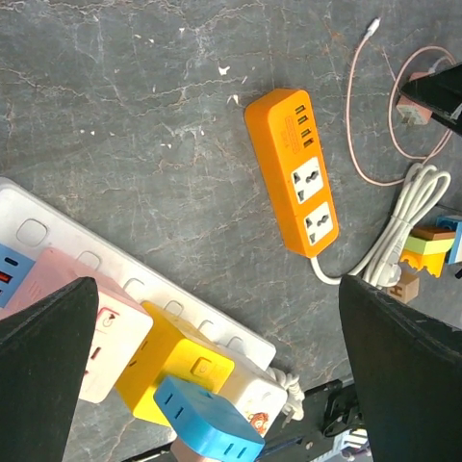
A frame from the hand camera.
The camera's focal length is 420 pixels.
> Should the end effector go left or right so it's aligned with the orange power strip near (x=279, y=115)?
Right!
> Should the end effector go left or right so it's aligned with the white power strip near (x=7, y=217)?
Left!
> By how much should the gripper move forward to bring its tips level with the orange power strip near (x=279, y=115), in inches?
Around 8.2 in to go.
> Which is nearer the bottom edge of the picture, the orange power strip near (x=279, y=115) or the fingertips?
The fingertips are nearer the bottom of the picture than the orange power strip near (x=279, y=115).
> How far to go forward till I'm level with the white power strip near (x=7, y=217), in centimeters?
7.9 cm along the approach axis.
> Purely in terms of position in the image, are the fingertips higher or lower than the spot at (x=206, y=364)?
In the image, the fingertips appear higher than the spot at (x=206, y=364).
